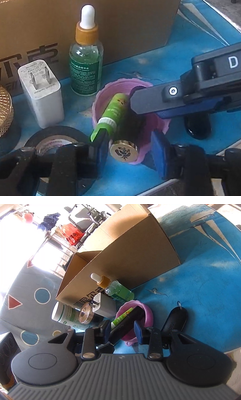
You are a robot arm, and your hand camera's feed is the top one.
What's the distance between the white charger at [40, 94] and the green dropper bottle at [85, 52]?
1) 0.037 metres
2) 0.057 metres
2)
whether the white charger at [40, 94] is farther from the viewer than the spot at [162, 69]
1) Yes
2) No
2)
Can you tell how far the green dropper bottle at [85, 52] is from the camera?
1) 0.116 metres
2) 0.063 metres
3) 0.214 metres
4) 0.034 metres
3)
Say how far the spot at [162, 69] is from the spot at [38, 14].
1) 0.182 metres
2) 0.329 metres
1)
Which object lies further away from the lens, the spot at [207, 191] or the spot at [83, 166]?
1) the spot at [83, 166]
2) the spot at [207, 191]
1)
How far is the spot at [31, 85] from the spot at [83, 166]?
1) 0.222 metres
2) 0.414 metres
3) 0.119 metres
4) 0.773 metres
3)
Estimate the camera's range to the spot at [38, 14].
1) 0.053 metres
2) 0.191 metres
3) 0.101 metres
2)
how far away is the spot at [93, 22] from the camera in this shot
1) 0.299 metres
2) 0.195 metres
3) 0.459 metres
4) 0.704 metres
2)
